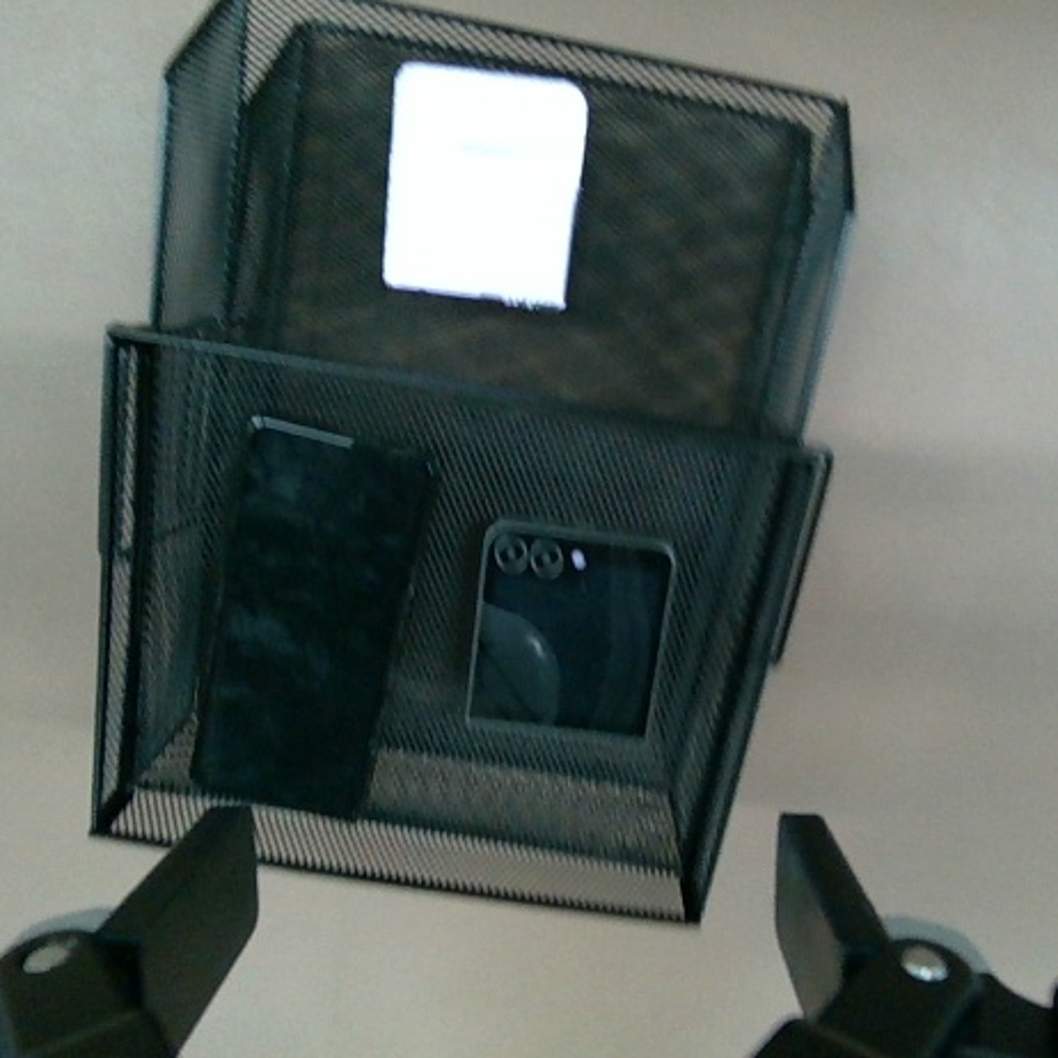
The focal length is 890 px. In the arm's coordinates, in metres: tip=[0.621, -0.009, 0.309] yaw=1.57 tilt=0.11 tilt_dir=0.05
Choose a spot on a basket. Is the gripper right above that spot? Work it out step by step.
Basket: at (807, 509)
Spot straight below the gripper: (552, 491)
Error right in the image ≈ 0.097 m
Error up in the image ≈ 0.020 m, ignoring height (the point only appears below the landing spot because of the viewpoint)
Image right, in the arm's axes = (cos(yaw), sin(yaw)) = (cos(1.57), sin(1.57)) = (0.001, 1.000)
Image up, in the arm's axes = (-sin(yaw), cos(yaw)) = (-1.000, 0.001)
Move = error right × image right + error up × image up = 0.097 × (0.001, 1.000) + 0.020 × (-1.000, 0.001) = (-0.020, 0.097) m
Target = tip + move = (0.621, -0.009) + (-0.020, 0.097) = (0.601, 0.088) m
Length of the move = √((-0.020)² + 0.097²) = 0.099 m
Lined up (within 0.02 m)? 0.099 ≥ 0.02, so no
